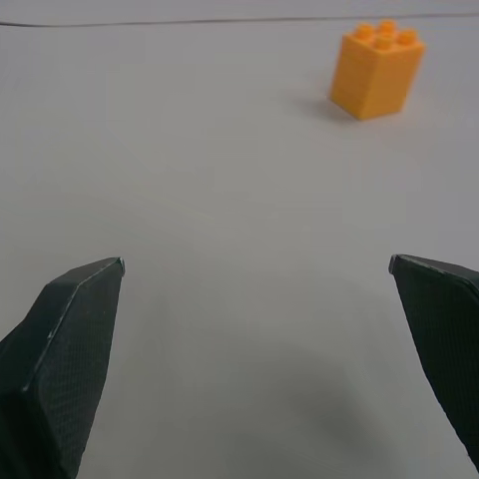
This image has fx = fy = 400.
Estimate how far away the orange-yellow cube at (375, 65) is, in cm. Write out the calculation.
True span ≈ 4.9 cm
Endpoints: (357, 119), (391, 21)
Span in the image = √((391 − 357)² + (119 − 21)²) = 104 px
Distance = focal length × true span ÷ span in the image = 400 × 4.9 ÷ 104 = 18.8 cm
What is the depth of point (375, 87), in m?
0.195
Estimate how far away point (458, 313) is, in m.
0.074
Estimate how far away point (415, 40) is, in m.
0.191
